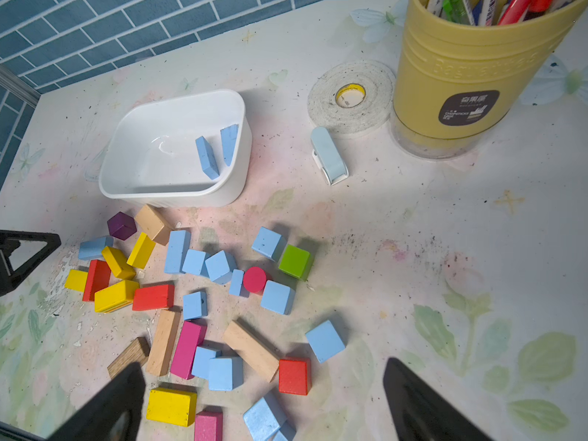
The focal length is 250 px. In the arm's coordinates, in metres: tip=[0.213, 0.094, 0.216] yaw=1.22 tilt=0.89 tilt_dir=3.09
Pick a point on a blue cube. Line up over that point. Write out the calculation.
Blue cube: pixel (326, 343)
Spot straight below the gripper: (319, 347)
Gap right in the image ≈ 0.007 m
Gap up in the image ≈ 0.004 m
Image right, in the arm's axes = (cos(yaw), sin(yaw)) = (cos(1.22), sin(1.22)) = (0.344, 0.939)
Image up, in the arm's axes = (-sin(yaw), cos(yaw)) = (-0.939, 0.344)
Move = gap right * image right + gap up * image up = 0.007 * (0.344, 0.939) + 0.004 * (-0.939, 0.344) = (-0.001, 0.008) m
Target = tip + move = (0.213, 0.094) + (-0.001, 0.008) = (0.212, 0.102) m
Length of the move = sqrt((-0.001)^2 + 0.008^2) = 0.008 m
Lined up before moving (within 0.02 m)? 0.008 < 0.02, so yes
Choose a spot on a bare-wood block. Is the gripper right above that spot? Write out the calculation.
Bare-wood block: pixel (240, 340)
Spot straight below the gripper: (319, 347)
Gap right in the image ≈ -0.094 m
Gap up in the image ≈ 0.004 m
Image right, in the arm's axes = (cos(yaw), sin(yaw)) = (cos(1.22), sin(1.22)) = (0.344, 0.939)
Image up, in the arm's axes = (-sin(yaw), cos(yaw)) = (-0.939, 0.344)
Move = gap right * image right + gap up * image up = -0.094 * (0.344, 0.939) + 0.004 * (-0.939, 0.344) = (-0.036, -0.087) m
Target = tip + move = (0.213, 0.094) + (-0.036, -0.087) = (0.177, 0.007) m
Length of the move = sqrt((-0.036)^2 + (-0.087)^2) = 0.094 m
Lined up (within 0.02 m)? 0.094 >= 0.02, so no
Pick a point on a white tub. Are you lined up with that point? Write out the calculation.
White tub: pixel (150, 172)
Spot straight below the gripper: (319, 347)
Gap right in the image ≈ -0.294 m
Gap up in the image ≈ 0.271 m
Image right, in the arm's axes = (cos(yaw), sin(yaw)) = (cos(1.22), sin(1.22)) = (0.344, 0.939)
Image up, in the arm's axes = (-sin(yaw), cos(yaw)) = (-0.939, 0.344)
Move = gap right * image right + gap up * image up = -0.294 * (0.344, 0.939) + 0.271 * (-0.939, 0.344) = (-0.356, -0.183) m
Target = tip + move = (0.213, 0.094) + (-0.356, -0.183) = (-0.143, -0.089) m
Length of the move = sqrt((-0.356)^2 + (-0.183)^2) = 0.400 m
Lined up (within 0.02 m)? 0.400 >= 0.02, so no
